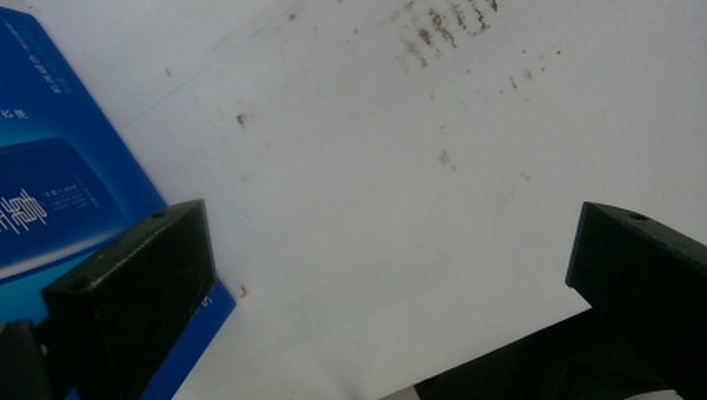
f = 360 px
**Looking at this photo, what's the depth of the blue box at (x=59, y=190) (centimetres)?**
19.4 centimetres

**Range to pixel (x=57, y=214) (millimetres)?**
187 millimetres

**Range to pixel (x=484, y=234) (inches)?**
10.6 inches

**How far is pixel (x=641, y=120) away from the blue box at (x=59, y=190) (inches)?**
14.1 inches

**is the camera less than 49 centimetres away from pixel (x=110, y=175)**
yes

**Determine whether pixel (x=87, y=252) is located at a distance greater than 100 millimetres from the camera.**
yes

